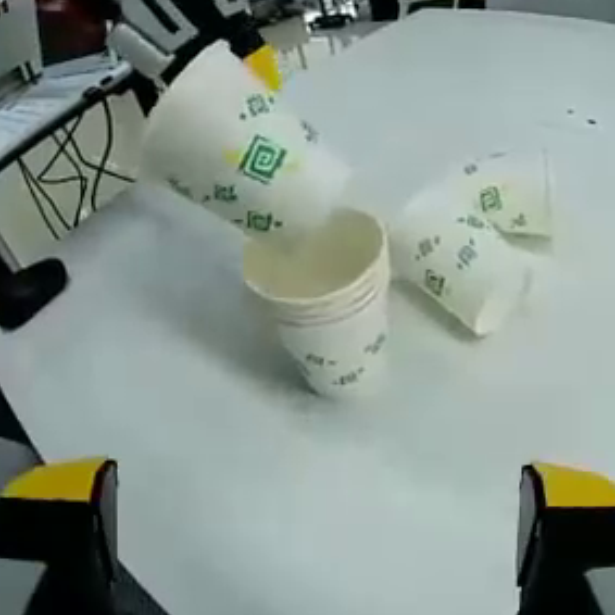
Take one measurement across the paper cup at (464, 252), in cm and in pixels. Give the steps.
True size ~ 5.9 cm
Endpoints: (430, 296), (488, 223)
Apparent size = sqrt((488 - 430)**2 + (296 - 223)**2) = 93 px
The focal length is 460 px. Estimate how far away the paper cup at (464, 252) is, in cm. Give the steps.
Depth = focal length * true size / apparent size = 460 * 5.9 / 93 = 29.2 cm
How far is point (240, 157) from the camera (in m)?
0.180
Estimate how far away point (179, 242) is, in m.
0.444
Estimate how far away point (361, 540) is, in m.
0.197
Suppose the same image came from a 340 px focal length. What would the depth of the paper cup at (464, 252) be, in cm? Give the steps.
Depth = focal length * true size / apparent size = 340 * 5.9 / 93 = 21.6 cm
